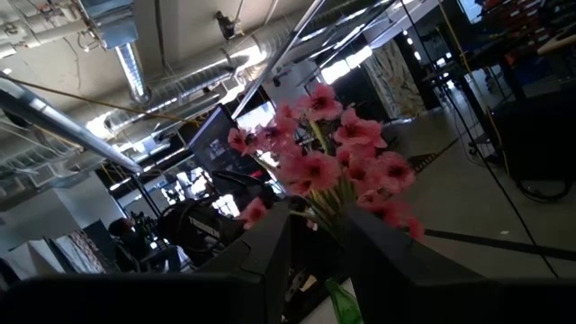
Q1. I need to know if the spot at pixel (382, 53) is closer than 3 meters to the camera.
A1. no

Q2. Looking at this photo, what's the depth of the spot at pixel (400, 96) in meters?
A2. 5.60

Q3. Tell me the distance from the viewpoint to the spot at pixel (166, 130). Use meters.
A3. 5.38

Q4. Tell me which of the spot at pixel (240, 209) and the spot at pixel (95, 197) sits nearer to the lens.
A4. spot at pixel (240, 209)

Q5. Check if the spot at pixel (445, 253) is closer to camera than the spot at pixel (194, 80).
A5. yes

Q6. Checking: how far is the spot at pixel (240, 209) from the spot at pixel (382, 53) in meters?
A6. 5.84

